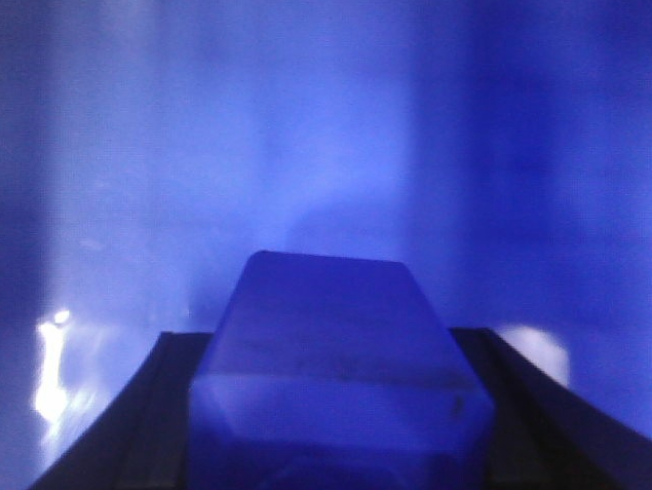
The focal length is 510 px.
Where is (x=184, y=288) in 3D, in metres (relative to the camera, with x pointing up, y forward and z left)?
(-0.016, 0.186, 0.051)

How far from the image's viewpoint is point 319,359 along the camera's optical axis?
7.6 centimetres

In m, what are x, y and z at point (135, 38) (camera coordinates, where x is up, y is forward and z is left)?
(0.074, 0.181, 0.068)

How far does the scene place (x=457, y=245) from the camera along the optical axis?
7.85 inches

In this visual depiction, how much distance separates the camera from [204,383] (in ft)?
0.227

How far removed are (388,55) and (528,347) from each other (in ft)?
0.414

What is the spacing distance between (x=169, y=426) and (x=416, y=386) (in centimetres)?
3.9

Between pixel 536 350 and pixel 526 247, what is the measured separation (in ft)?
0.132

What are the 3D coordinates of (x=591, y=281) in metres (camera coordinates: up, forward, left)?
(-0.015, 0.203, -0.105)

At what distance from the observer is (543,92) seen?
0.667ft

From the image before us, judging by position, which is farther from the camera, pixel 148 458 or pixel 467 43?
pixel 467 43

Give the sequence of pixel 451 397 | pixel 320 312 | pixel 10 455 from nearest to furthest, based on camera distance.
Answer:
pixel 451 397 < pixel 320 312 < pixel 10 455

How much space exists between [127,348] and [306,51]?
0.418 feet

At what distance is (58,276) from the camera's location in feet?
0.585

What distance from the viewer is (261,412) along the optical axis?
0.070 m

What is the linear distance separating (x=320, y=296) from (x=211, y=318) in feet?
0.313

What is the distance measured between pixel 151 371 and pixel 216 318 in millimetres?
93

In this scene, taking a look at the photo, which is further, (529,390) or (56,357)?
(56,357)

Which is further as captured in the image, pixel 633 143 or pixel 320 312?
pixel 633 143

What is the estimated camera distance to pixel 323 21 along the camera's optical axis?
0.193 m

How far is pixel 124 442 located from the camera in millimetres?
77

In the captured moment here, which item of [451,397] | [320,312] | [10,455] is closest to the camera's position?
[451,397]

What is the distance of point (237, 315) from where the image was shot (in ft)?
0.293
